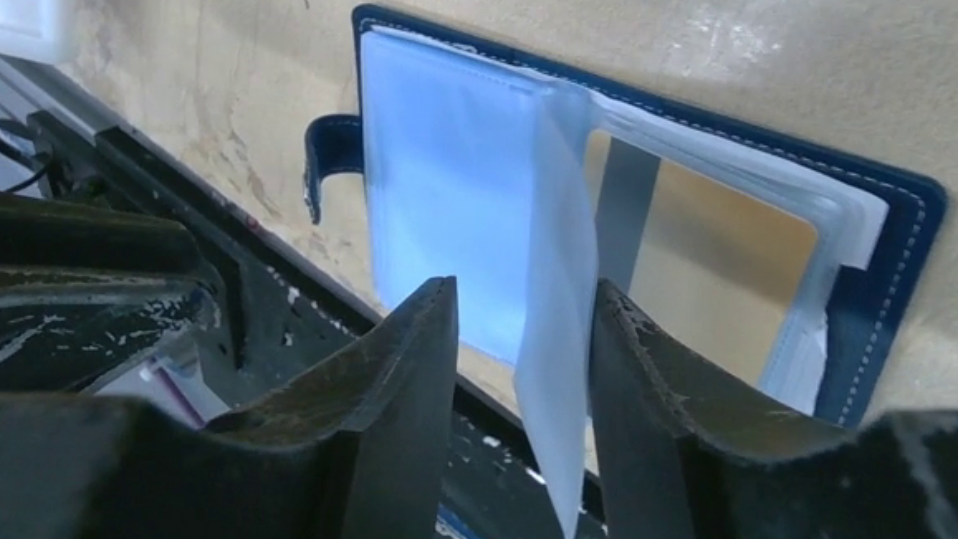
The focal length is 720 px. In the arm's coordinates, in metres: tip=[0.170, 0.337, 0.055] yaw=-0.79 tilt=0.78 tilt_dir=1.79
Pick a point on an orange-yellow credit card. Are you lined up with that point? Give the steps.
Orange-yellow credit card: pixel (730, 255)
Going straight down, the gripper lands at: (613, 234)
Gap right in the picture ≈ 0.029 m
Gap up in the picture ≈ 0.005 m (measured parallel to the ground, though from here the point appears below the landing spot)
Picture right, in the arm's axes = (cos(yaw), sin(yaw)) = (cos(-0.79), sin(-0.79)) = (0.704, -0.710)
Picture up, in the arm's axes = (-sin(yaw), cos(yaw)) = (0.710, 0.704)
Move = gap right × picture right + gap up × picture up = 0.029 × (0.704, -0.710) + 0.005 × (0.710, 0.704) = (0.024, -0.017) m
Goal = tip + move = (0.170, 0.337) + (0.024, -0.017) = (0.194, 0.320) m
Distance to move = √(0.024² + (-0.017)²) = 0.029 m
Lined up (within 0.02 m)? 0.029 ≥ 0.02, so no
